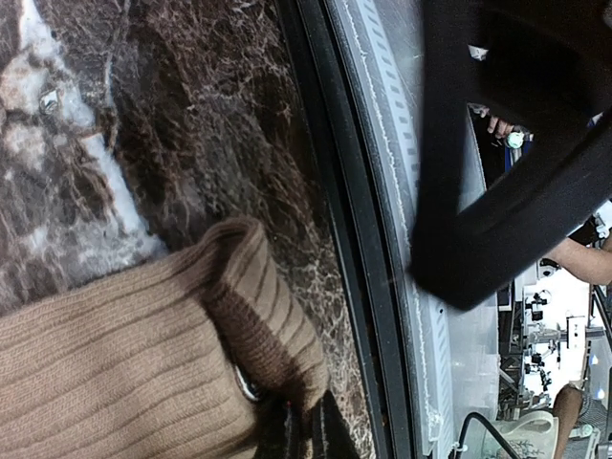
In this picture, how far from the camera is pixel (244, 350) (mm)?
Roughly 76 millimetres from the viewpoint.
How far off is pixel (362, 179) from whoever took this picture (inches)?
Approximately 6.0 inches.
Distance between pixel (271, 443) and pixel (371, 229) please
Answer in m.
Estimated: 0.110 metres.
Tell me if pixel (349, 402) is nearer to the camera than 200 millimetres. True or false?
true
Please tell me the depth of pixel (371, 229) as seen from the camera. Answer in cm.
Roughly 15.4 centimetres from the viewpoint.
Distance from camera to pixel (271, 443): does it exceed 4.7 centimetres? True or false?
true
